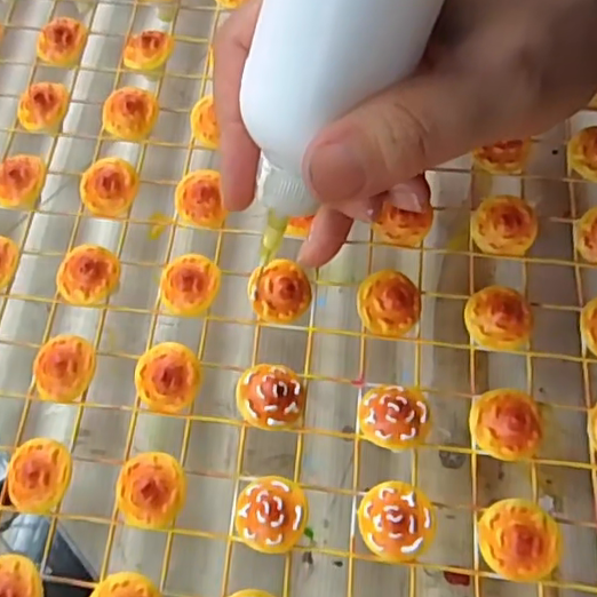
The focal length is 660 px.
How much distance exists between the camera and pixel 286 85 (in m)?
0.147

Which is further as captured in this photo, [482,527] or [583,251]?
[583,251]

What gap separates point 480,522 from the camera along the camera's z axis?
0.177m

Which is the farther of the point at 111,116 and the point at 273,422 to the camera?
the point at 111,116

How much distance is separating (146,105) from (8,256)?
0.071 metres

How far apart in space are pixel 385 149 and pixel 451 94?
20 millimetres

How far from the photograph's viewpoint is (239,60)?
0.543 ft

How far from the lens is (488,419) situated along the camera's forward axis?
18.5 centimetres

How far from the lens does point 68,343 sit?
0.195 meters

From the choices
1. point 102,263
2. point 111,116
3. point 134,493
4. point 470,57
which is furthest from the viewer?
point 111,116

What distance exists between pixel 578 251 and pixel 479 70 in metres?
0.087

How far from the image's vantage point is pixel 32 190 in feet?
0.724

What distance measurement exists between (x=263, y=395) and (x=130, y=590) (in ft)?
0.198

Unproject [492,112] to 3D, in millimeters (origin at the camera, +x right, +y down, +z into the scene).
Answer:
(43, -41, 149)

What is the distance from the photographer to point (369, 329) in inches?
7.96

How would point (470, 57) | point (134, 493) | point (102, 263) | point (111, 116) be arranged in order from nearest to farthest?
point (470, 57) < point (134, 493) < point (102, 263) < point (111, 116)

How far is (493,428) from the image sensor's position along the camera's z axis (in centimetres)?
18.3

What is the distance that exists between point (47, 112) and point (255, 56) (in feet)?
0.371

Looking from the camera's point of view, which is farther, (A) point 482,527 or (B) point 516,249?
(B) point 516,249

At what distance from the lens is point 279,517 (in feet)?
0.563

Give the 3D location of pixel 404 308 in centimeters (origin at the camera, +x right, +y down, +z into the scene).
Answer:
(3.2, 0.3, 20.0)

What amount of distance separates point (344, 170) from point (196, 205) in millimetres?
85

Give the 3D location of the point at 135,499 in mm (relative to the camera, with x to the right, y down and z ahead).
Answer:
(-44, 54, 176)
